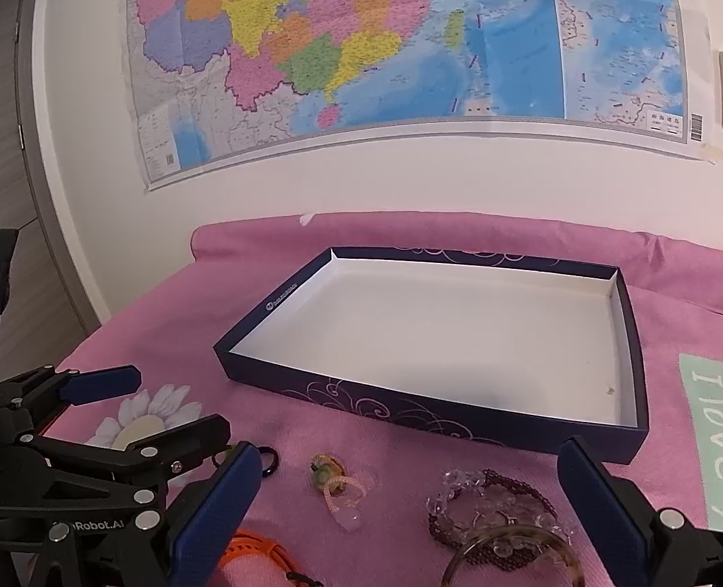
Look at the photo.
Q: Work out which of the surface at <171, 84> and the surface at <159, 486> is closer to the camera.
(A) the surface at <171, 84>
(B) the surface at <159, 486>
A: (B) the surface at <159, 486>
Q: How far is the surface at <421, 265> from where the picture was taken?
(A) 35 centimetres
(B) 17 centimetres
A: (A) 35 centimetres
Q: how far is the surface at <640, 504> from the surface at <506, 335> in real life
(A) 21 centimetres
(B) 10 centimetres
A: (A) 21 centimetres
